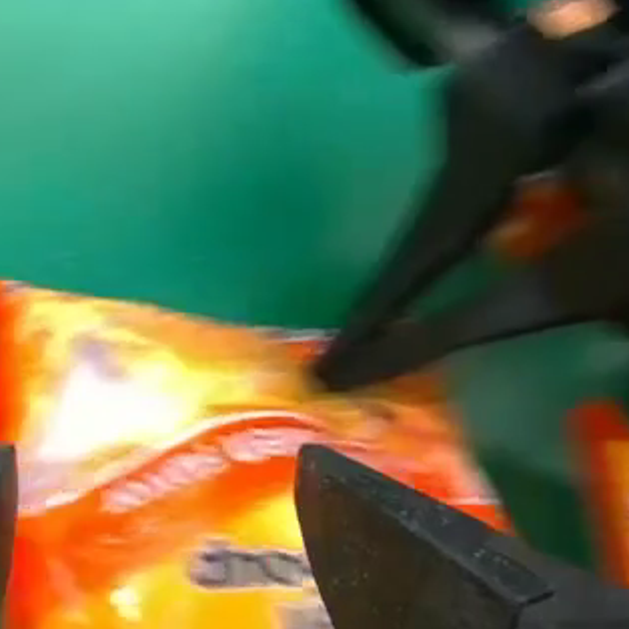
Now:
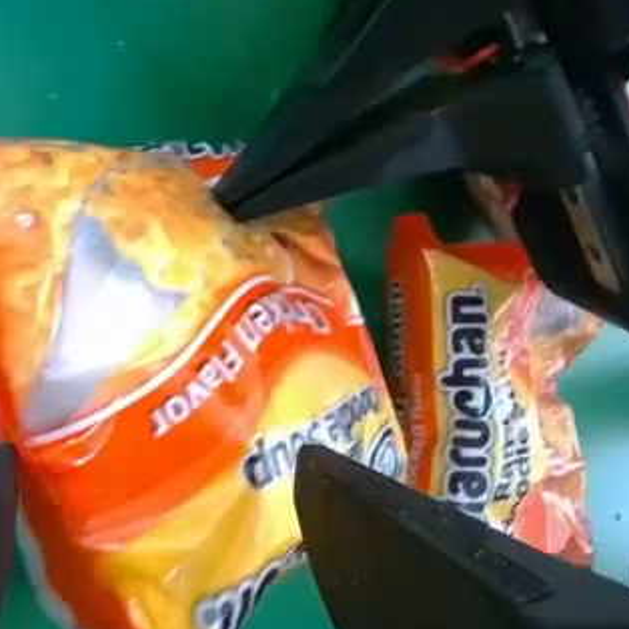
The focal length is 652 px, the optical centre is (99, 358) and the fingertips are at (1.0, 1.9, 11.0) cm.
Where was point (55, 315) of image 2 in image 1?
[52, 407]
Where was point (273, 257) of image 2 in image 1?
[348, 417]
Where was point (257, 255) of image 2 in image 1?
[313, 405]
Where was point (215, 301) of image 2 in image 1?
[207, 413]
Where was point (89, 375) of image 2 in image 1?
[63, 458]
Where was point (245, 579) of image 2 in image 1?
out of view
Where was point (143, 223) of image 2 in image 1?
[152, 347]
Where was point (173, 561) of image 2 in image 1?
out of view
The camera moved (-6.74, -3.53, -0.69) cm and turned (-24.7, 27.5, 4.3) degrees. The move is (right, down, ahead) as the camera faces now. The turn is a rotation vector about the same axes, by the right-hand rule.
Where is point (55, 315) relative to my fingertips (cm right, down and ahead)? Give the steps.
Match in image 1: (52, 407)
Lens distortion: small
Corrected for the turn = (52, 407) rotated by (24.7, -27.5, -4.3) degrees = (-332, 110)
Disparity in x = -332 - 55 = -387 px
Pixels from centre = -332 - 99 = -431 px
Depth = (focal length * move right - pixels from centre * move ahead) / disparity = (652 * (-6.74) - (-431) * (-0.69)) / (-387) = (-4394.48 - 297.39) / (-387) = -4691.87 / (-387) = 12.1 cm
Right of the camera = (x - centre x) * depth / focal length = (55 - 99) * 12.1 / 652 = -0.8 cm
Down from the camera = (y - centre y) * depth / focal length = (315 - 358) * 12.1 / 652 = -0.8 cm
Offset = (right, down, depth) - fingertips = (-0.8, -0.8, 12.1) - (1.0, 1.9, 11.0) = (-1.8, -2.7, 1.1) cm
Would closing now pinch that exact spot? no
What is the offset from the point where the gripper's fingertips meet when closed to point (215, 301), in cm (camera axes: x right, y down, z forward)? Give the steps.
Match in image 1: (207, 413)
Lens distortion: small
Corrected for the turn = (207, 413) rotated by (24.7, -27.5, -4.3) degrees = (-130, 116)
Disparity in x = -130 - 215 = -345 px
Pixels from centre = -130 - 99 = -229 px
Depth = (focal length * move right - pixels from centre * move ahead) / disparity = (652 * (-6.74) - (-229) * (-0.69)) / (-345) = (-4394.48 - 158.01) / (-345) = -4552.49 / (-345) = 13.2 cm
Right of the camera = (x - centre x) * depth / focal length = (215 - 99) * 13.2 / 652 = 2.3 cm
Down from the camera = (y - centre y) * depth / focal length = (301 - 358) * 13.2 / 652 = -1.2 cm
Offset = (right, down, depth) - fingertips = (2.3, -1.2, 13.2) - (1.0, 1.9, 11.0) = (1.3, -3.1, 2.2) cm
Would closing now pinch that exact spot? no
